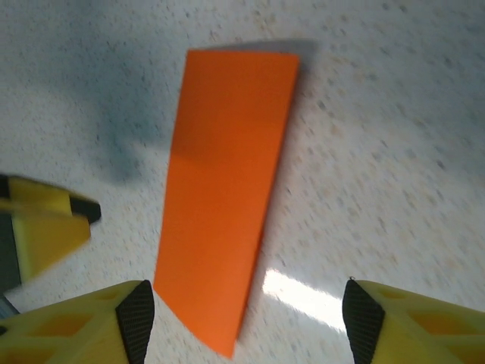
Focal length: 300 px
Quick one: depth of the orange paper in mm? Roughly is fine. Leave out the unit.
191
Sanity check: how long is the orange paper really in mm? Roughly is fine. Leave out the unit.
211
